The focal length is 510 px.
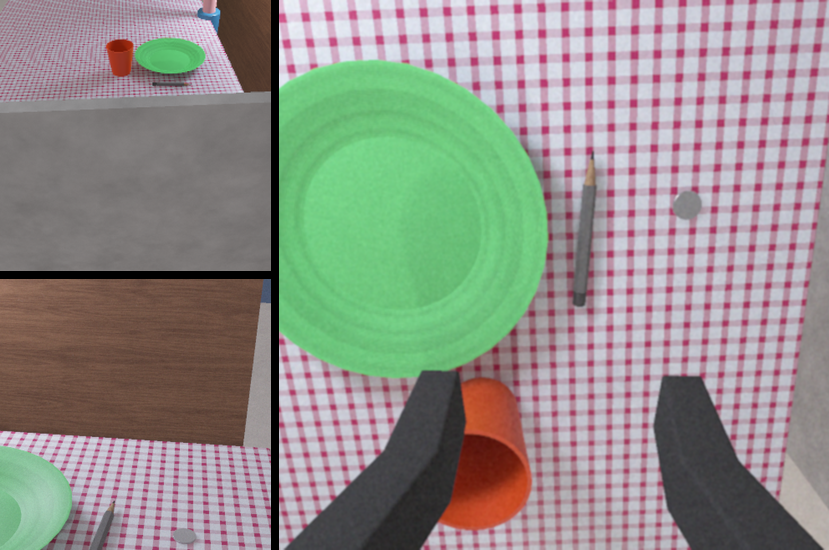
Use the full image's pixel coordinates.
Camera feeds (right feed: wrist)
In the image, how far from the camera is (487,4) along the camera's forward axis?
1.089 feet

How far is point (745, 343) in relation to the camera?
0.419 metres

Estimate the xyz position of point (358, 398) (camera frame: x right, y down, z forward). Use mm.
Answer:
(-164, 103, 420)

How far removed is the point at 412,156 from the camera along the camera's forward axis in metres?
0.356

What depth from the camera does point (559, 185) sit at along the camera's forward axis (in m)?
0.371

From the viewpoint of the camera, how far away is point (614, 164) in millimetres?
369

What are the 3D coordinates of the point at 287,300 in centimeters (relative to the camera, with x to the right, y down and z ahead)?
(-19.9, 1.9, 37.3)

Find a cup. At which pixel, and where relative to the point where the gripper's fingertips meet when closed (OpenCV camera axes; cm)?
(489, 461), offset (-5.3, 12.7, 31.2)

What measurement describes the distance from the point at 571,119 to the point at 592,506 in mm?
341

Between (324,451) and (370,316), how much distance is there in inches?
5.59

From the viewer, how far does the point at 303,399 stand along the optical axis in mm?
418

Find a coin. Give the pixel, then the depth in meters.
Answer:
(687, 205), 0.378 meters

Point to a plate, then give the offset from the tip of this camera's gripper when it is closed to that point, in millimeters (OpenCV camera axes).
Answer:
(384, 218), offset (-126, -65, 275)

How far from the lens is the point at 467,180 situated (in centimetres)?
36.3

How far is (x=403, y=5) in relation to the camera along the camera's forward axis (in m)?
0.330

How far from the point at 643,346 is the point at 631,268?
68 mm

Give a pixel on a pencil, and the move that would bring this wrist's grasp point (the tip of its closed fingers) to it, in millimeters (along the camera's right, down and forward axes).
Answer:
(585, 235), offset (22, -53, 280)

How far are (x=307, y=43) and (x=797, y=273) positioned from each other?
393 mm
